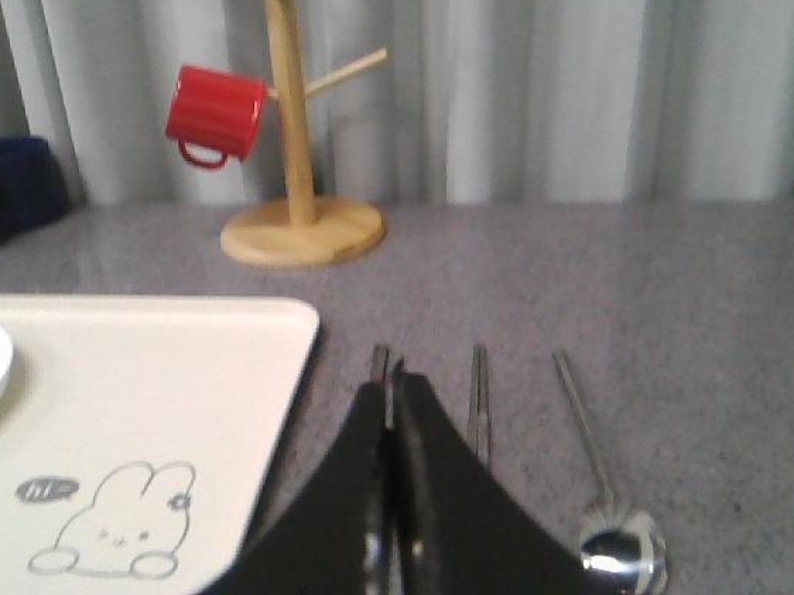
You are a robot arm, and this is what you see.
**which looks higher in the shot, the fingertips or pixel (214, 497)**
the fingertips

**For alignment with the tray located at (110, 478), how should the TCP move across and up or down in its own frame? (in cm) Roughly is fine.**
left: 14 cm; down: 17 cm

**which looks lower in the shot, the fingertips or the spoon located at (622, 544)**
the spoon located at (622, 544)

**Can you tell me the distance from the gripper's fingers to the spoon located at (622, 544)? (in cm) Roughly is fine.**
24 cm

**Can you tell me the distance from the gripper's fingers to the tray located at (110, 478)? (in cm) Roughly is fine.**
30 cm

